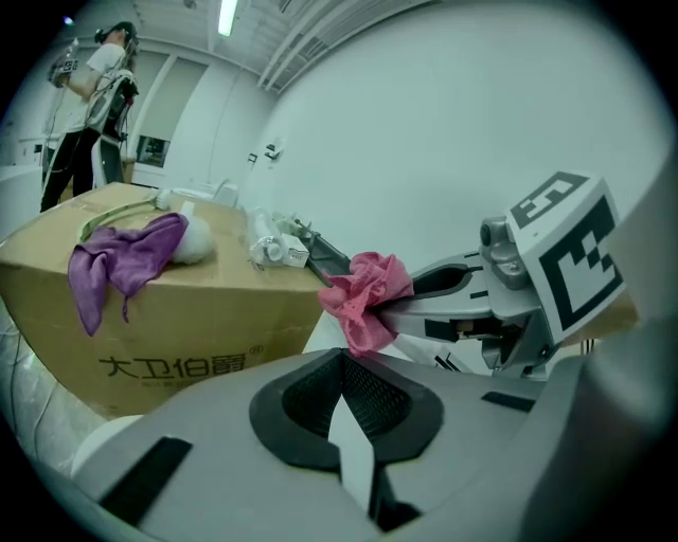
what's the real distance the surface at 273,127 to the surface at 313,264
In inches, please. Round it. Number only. 88
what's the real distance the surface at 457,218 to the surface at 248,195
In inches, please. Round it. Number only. 81
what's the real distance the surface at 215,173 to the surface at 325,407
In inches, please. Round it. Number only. 148
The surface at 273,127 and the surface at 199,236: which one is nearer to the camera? surface at 199,236
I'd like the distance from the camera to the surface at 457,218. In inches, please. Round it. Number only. 11
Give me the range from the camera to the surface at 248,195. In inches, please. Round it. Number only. 65
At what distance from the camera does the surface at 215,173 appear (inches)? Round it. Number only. 91
